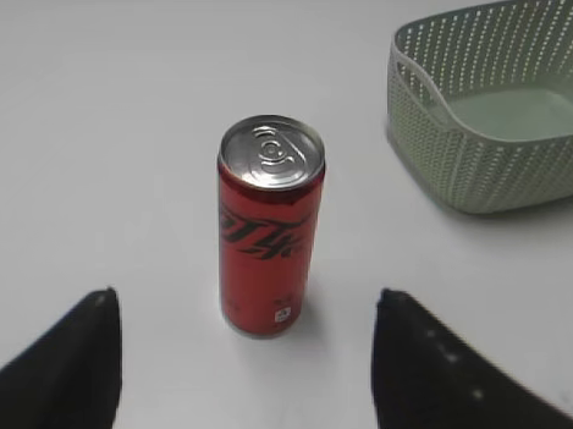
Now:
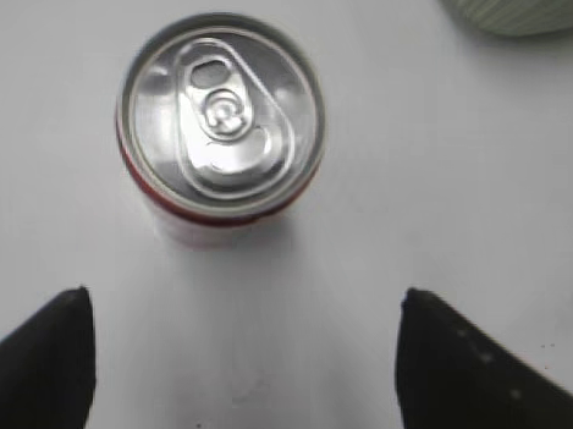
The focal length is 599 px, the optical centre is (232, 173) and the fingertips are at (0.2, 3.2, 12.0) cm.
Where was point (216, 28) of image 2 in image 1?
[269, 121]
